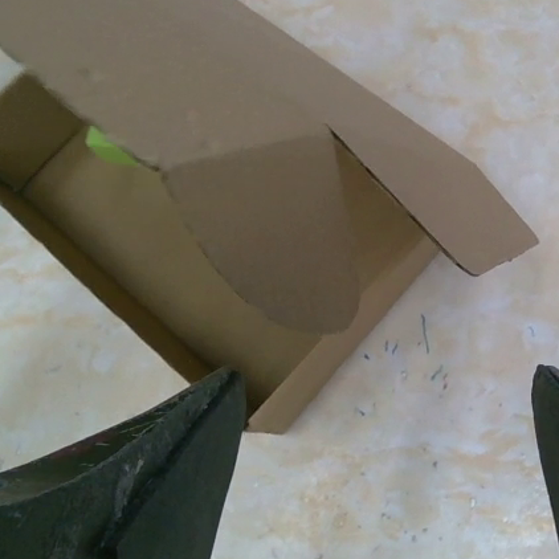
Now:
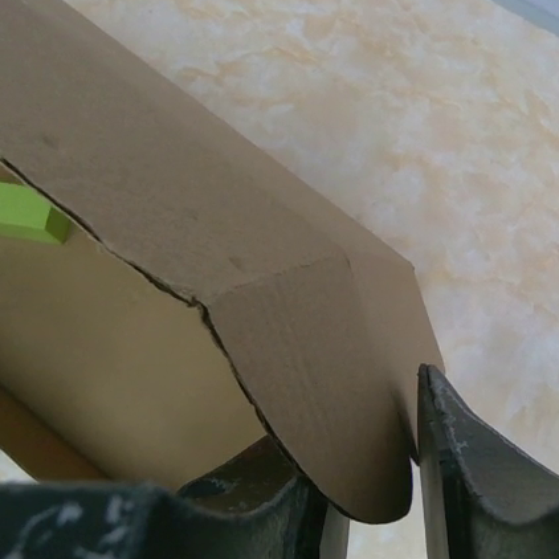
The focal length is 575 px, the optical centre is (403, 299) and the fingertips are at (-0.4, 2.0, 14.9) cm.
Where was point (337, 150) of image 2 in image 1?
[378, 35]
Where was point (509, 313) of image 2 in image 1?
out of view
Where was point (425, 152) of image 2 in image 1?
[458, 21]
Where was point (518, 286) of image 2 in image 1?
out of view
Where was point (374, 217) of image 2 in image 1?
[422, 85]
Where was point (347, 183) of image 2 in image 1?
[395, 60]
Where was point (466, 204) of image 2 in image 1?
[504, 57]
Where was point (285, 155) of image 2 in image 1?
[332, 49]
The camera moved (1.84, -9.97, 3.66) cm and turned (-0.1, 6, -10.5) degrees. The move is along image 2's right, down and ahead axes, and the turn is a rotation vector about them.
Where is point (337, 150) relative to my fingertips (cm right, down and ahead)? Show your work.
Match in image 1: (378, 35)
Lens distortion: small
With the camera's turn undone = (378, 35) rotated by (0.1, -6, 10.5) degrees = (367, 27)
Parallax in y = 27 − 150 = -123 px
Pixels from centre = 27 − 299 = -272 px
Depth = (focal length × move down − pixels from centre × move ahead) / parallax = (575 × (-9.97) − (-272) × 3.66) / (-123) = (-5732.75 − (-995.52)) / (-123) = -4737.23 / (-123) = 38.5 cm
Right of the camera = (x − centre x) × depth / focal length = (337 − 403) × 38.5 / 575 = -4.4 cm
Down from the camera = (y − centre y) × depth / focal length = (150 − 299) × 38.5 / 575 = -10.0 cm
From the fingertips = (right, down, depth) − fingertips = (-4.4, -10.0, 38.5) − (-0.4, 2.0, 14.9) = (-4.0, -12.0, 23.6) cm
Between the fingers? no
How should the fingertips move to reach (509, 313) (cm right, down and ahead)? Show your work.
Match in image 1: out of view, so can't triangulate
Depth by eye ≈ 36.6 cm
Right of the camera = (x − centre x) × depth / focal length = (509 − 403) × 36.6 / 575 = 6.7 cm
Down from the camera = (y − centre y) × depth / focal length = (313 − 299) × 36.6 / 575 = 0.9 cm
From the fingertips = (right, down, depth) − fingertips = (6.7, 0.9, 36.6) − (-0.4, 2.0, 14.9) = (7.1, -1.1, 21.7) cm
Between the fingers? no
